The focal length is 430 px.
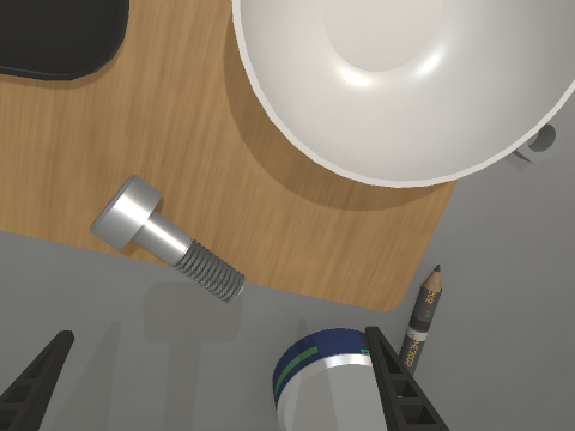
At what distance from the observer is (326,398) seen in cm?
27.2

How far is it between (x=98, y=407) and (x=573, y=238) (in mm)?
339

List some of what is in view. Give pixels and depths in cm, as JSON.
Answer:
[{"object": "marker", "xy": [421, 320], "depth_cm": 28.8}, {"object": "bowl", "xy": [415, 78], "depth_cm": 23.5}, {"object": "can", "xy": [327, 384], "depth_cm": 26.8}, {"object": "bolt", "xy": [163, 238], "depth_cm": 22.4}, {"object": "nut", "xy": [543, 141], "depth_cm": 25.9}]

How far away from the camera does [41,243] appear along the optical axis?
0.803ft

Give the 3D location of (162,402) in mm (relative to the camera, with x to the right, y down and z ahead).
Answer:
(-88, 132, 300)

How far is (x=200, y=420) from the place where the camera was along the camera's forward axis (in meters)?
0.310

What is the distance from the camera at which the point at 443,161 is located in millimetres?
211

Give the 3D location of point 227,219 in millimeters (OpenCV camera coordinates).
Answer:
(-36, 2, 255)

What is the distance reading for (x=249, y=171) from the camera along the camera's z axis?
0.809ft

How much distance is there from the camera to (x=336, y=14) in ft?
0.718

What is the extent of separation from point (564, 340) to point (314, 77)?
10.64 inches

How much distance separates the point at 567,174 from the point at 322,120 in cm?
16.7

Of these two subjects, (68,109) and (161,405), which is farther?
(161,405)

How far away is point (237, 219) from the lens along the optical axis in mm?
256

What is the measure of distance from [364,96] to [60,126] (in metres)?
0.162

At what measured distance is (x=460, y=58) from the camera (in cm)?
23.0
